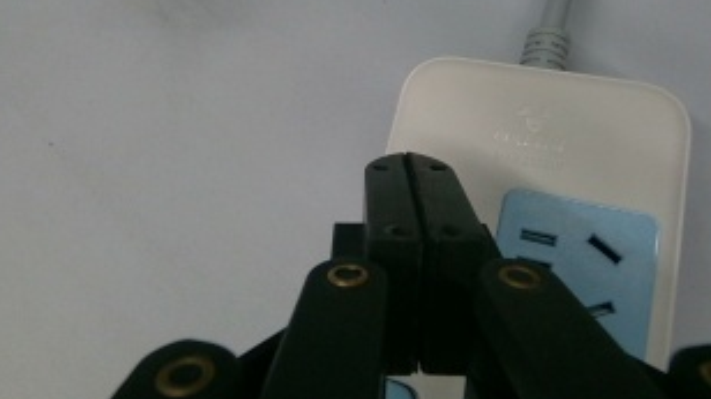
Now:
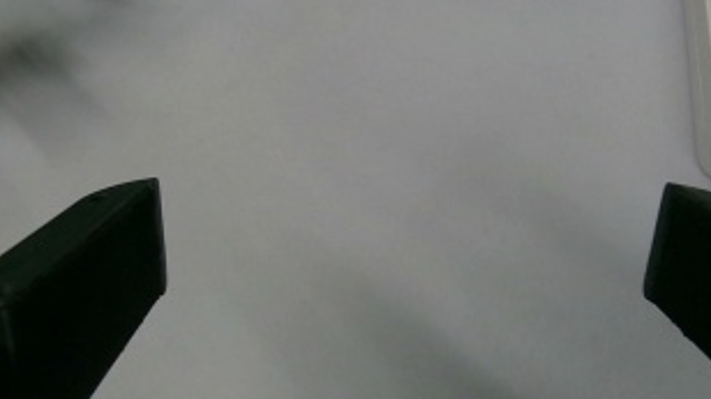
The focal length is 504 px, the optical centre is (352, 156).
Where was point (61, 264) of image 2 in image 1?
on the gripper
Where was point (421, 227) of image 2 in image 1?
out of view
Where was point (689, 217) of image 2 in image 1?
on the gripper
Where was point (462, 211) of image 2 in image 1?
out of view
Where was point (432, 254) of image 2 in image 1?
out of view
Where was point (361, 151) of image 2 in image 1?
out of view
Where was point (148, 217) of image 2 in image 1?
on the gripper
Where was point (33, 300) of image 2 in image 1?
on the gripper
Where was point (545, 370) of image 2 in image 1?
out of view
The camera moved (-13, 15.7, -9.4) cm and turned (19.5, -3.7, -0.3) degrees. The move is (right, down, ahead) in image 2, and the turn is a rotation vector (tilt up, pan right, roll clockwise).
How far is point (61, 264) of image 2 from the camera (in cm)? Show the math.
Match in image 1: it moves with the camera, so can't triangulate
Depth by eye ≈ 6.4 cm
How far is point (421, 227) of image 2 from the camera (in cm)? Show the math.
Match in image 1: out of view, so can't triangulate
Depth by eye ≈ 18.8 cm
